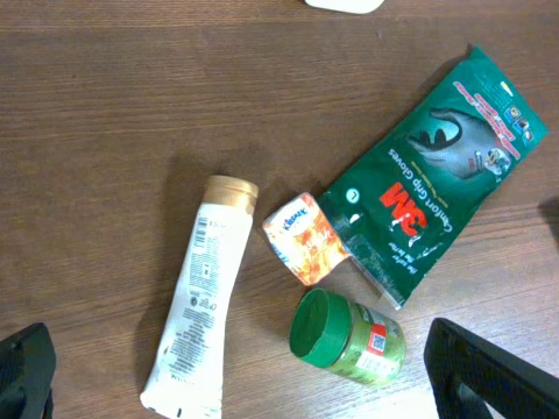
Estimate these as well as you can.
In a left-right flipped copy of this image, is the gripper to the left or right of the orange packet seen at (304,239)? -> right
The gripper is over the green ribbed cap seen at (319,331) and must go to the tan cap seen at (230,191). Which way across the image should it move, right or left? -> left
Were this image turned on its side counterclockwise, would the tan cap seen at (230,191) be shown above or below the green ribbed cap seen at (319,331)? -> below
